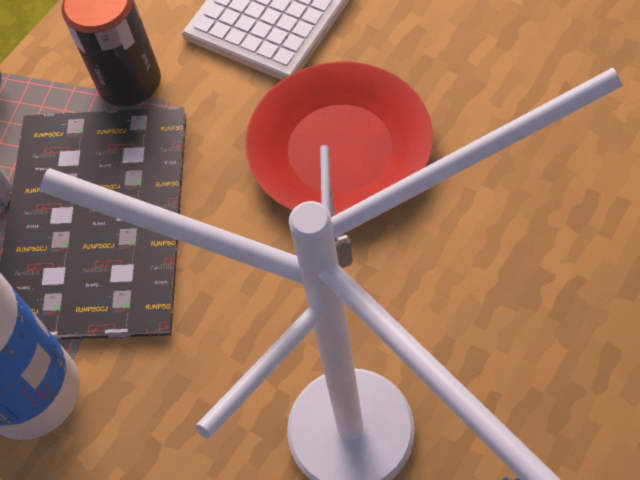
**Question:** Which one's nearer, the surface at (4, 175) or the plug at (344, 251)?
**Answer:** plug at (344, 251)

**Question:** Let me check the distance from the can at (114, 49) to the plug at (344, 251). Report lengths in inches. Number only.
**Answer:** 12.5

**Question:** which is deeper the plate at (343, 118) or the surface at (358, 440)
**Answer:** plate at (343, 118)

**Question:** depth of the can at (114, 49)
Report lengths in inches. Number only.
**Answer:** 36.4

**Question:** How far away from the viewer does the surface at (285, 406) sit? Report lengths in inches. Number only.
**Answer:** 33.3

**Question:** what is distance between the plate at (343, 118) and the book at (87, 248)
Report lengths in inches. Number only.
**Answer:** 10.7

